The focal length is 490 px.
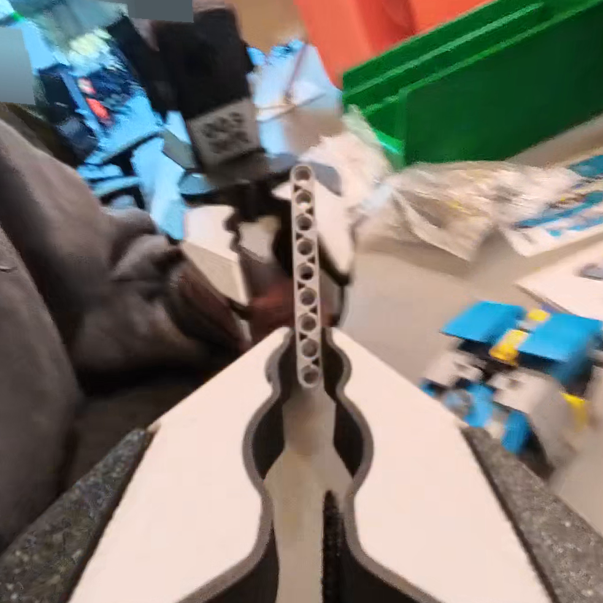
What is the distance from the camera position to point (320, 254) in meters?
0.202

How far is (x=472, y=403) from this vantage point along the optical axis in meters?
0.215

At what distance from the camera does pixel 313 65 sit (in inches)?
54.84

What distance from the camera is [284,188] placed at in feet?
0.877

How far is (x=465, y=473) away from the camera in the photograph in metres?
0.080

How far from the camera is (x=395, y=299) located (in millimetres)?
394

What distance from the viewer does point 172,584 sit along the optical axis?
0.062 meters

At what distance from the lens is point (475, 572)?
62mm
